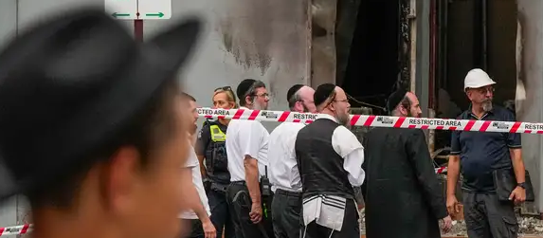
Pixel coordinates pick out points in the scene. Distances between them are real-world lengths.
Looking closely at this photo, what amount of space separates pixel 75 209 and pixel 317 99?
1724cm

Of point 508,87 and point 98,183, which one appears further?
point 508,87

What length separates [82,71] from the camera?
325cm

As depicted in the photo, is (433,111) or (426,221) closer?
(426,221)

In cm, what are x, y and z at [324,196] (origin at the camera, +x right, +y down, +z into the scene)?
(38, 55, 2051)

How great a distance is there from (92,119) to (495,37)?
27348 mm

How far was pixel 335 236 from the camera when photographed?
20.7 meters

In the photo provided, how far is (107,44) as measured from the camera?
3.34 metres

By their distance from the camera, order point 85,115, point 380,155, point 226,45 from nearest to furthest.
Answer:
point 85,115 → point 380,155 → point 226,45

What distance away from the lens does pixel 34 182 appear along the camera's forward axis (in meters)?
3.30

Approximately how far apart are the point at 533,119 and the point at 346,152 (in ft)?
28.3

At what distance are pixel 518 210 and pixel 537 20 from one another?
6.21 feet

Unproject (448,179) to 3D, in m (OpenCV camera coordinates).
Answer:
(1.52, 0.52, 24.82)

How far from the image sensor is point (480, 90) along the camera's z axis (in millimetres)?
23699

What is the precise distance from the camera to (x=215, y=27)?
88.6 feet

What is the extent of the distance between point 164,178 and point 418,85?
26472mm

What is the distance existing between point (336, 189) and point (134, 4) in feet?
7.00

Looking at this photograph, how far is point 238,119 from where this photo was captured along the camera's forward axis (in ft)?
75.0

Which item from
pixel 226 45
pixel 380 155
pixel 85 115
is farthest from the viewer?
pixel 226 45

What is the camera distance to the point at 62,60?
3.30 metres

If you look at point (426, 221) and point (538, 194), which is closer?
point (426, 221)

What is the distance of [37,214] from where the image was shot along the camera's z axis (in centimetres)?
338

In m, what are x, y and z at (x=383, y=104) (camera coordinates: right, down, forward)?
(1.14, -0.15, 29.66)
